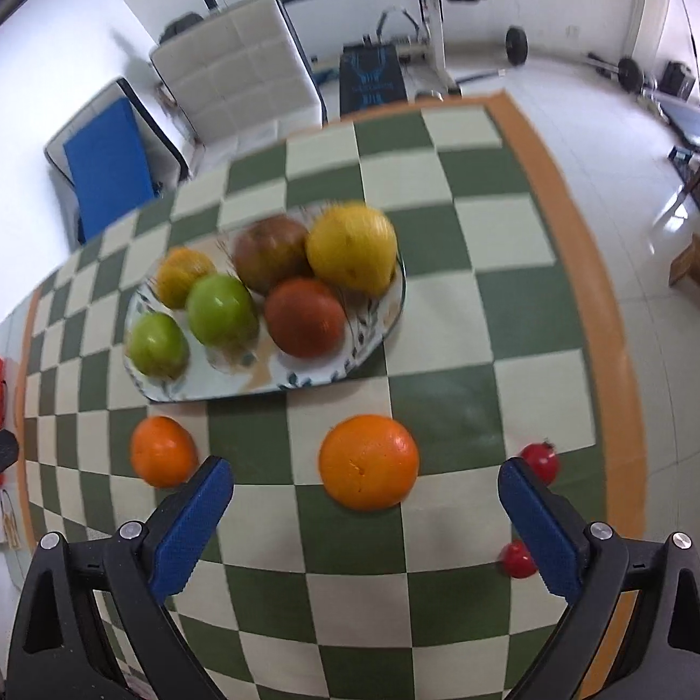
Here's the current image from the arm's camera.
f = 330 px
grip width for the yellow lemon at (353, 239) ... 2 inches
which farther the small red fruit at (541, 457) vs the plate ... The plate
